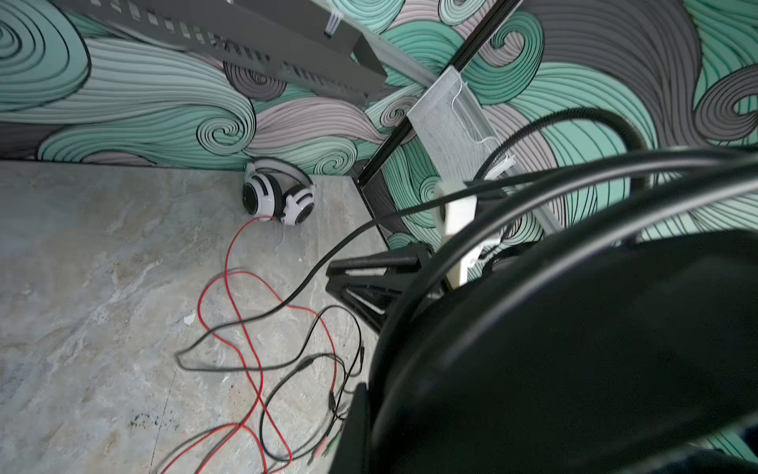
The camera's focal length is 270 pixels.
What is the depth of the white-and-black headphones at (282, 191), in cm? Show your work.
Actual size ≈ 15.2 cm
Edge pixels: (244, 182), (313, 199)
Size in the image = sqrt((313 - 244)^2 + (199 - 182)^2) = 71 px
Depth = focal length * actual size / size in the image = 270 * 15.2 / 71 = 57.8 cm
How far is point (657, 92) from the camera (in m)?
0.49
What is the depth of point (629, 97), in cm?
51.2
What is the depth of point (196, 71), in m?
0.46
